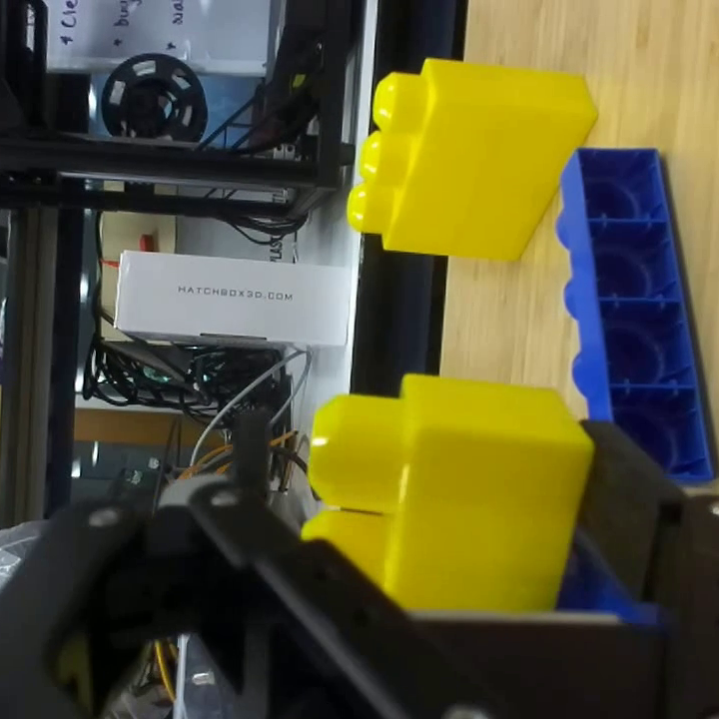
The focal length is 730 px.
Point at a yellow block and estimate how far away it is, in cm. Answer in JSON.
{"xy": [484, 126], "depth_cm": 34.3}
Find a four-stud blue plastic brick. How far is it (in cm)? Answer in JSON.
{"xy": [636, 367], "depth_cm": 26.7}
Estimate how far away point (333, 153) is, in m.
0.726
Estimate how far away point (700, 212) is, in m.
0.266
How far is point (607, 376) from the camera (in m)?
0.259
